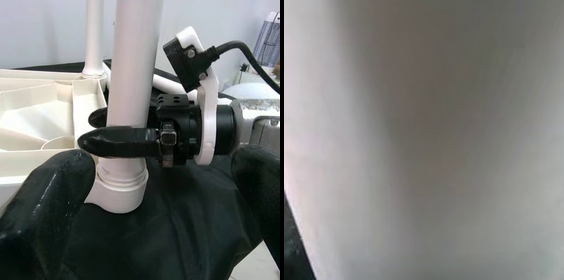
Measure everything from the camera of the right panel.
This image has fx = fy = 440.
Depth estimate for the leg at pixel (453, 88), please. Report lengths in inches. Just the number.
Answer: 1.8
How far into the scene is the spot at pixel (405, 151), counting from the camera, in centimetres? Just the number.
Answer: 5.1
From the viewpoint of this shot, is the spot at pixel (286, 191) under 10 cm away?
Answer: Yes
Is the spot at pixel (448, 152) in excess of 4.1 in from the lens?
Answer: No
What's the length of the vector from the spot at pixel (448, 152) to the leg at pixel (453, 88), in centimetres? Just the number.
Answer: 0.8
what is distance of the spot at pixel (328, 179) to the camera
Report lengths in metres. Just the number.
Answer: 0.056
